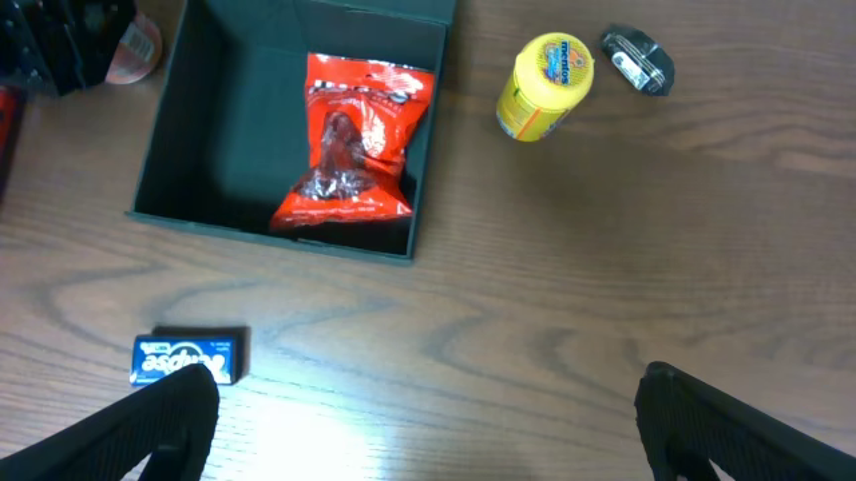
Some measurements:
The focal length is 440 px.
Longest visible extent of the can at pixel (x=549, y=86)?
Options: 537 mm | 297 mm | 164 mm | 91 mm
91 mm
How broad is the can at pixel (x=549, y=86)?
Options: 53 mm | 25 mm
53 mm
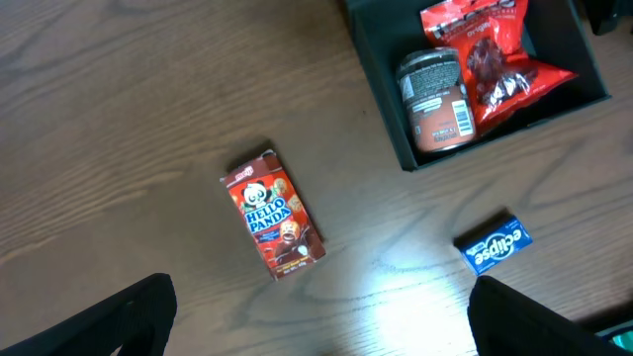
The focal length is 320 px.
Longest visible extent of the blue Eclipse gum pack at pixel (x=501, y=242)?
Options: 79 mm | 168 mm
79 mm
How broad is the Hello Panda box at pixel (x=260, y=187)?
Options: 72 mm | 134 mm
72 mm
